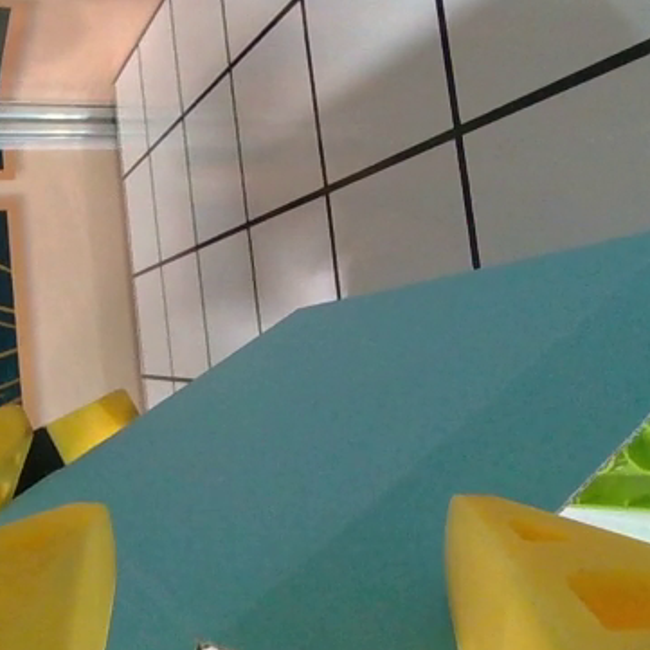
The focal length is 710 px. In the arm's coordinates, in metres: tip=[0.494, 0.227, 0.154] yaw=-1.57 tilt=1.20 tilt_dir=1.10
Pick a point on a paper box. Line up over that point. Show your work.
Paper box: at (542, 364)
Spot straight below the gripper: (529, 488)
Error right in the image ≈ -0.016 m
Error up in the image ≈ 0.015 m
Image right, in the arm's axes = (cos(yaw), sin(yaw)) = (cos(-1.57), sin(-1.57)) = (0.001, -1.000)
Image up, in the arm's axes = (-sin(yaw), cos(yaw)) = (1.000, 0.001)
Move = error right * image right + error up * image up = -0.016 * (0.001, -1.000) + 0.015 * (1.000, 0.001) = (0.015, 0.016) m
Goal = tip + move = (0.494, 0.227) + (0.015, 0.016) = (0.509, 0.243) m
Length of the move = sqrt(0.015^2 + 0.016^2) = 0.022 m
Lined up to begin with (within 0.02 m)? 0.022 >= 0.02, so no
